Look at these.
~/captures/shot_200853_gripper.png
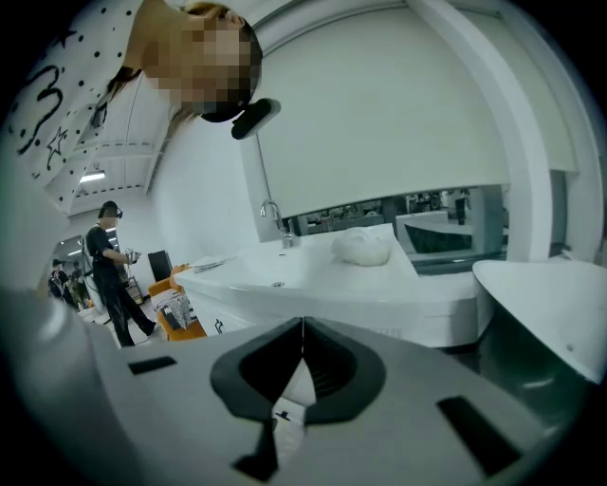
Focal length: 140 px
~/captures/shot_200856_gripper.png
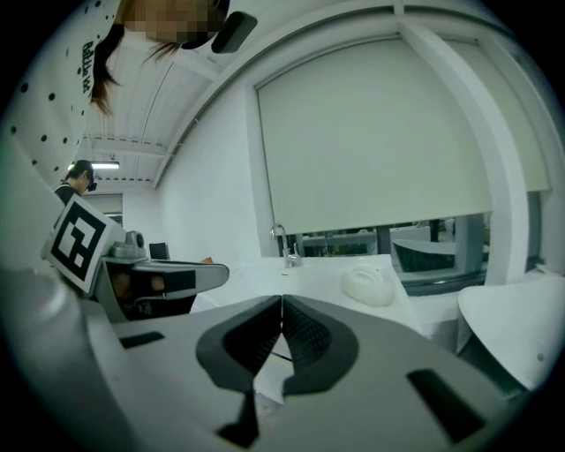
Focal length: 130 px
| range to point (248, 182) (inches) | 37.0 |
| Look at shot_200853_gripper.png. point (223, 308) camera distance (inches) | 17.5 |
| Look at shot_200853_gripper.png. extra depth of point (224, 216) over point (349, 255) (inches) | 27.0 |
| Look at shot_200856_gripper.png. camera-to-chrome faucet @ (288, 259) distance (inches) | 28.9 |
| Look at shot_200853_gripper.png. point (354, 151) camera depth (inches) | 27.1 |
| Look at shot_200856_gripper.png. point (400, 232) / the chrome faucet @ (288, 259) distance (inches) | 62.2 |
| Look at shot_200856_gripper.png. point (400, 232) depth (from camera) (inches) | 53.5 |
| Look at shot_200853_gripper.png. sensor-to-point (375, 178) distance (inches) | 27.0 |
